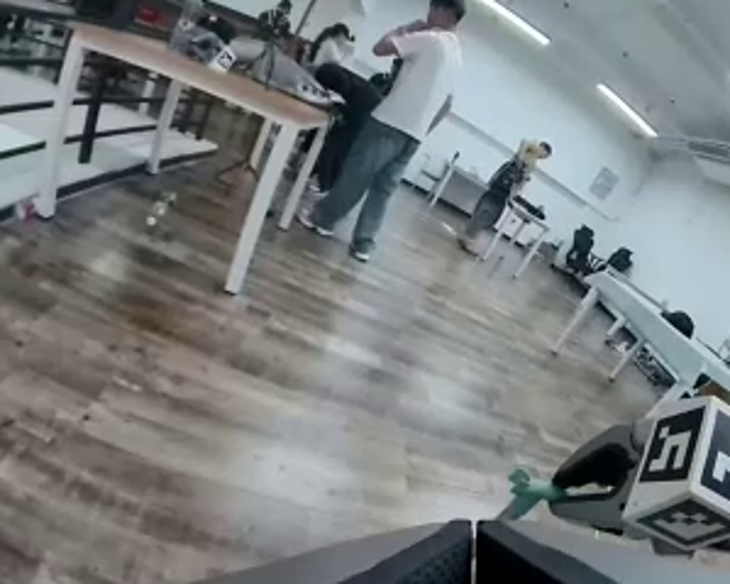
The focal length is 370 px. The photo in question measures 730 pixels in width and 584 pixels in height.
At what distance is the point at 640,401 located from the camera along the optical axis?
261.6 cm

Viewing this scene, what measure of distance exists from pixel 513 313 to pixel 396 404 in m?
2.12

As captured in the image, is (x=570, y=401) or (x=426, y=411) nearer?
(x=426, y=411)

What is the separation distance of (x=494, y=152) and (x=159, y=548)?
6.82m

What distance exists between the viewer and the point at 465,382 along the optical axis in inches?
67.30

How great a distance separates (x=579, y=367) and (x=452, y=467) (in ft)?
6.86

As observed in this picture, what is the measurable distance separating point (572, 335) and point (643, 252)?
10.775 feet

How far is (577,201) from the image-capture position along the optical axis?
6.03 metres

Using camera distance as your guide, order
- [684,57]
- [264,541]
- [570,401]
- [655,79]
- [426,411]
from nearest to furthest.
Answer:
[264,541]
[426,411]
[570,401]
[684,57]
[655,79]

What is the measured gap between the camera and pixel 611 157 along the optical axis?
5.69 m

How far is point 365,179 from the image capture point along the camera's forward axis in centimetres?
238.9

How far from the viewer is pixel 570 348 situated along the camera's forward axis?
9.896 ft

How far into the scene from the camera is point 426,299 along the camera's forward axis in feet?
8.06

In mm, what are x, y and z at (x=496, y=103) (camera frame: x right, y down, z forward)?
(2103, -3321, 5832)

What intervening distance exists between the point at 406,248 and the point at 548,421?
2052 mm

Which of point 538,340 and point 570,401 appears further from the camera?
point 538,340

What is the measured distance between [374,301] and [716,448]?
195.2 cm

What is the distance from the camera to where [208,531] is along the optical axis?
28.38 inches

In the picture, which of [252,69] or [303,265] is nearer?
[252,69]

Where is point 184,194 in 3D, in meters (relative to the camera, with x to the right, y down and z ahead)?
(-1.102, -0.594, 2.253)

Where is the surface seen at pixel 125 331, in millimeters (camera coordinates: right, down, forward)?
(-767, 105, 1146)

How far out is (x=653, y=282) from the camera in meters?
4.69

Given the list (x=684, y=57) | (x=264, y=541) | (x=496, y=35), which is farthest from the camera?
(x=496, y=35)
